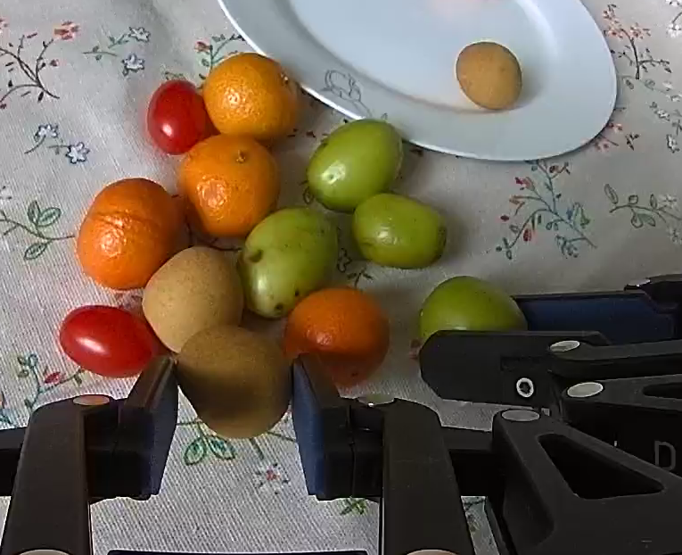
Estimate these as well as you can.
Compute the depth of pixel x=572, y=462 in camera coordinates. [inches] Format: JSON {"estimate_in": 3.5}
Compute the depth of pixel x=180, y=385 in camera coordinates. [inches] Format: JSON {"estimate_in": 5.7}
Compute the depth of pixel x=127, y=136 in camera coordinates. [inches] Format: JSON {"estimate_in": 8.6}
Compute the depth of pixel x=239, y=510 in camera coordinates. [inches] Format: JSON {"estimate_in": 6.6}
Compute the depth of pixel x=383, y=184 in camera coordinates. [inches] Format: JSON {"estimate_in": 8.7}
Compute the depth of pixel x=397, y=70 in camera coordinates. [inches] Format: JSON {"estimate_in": 10.5}
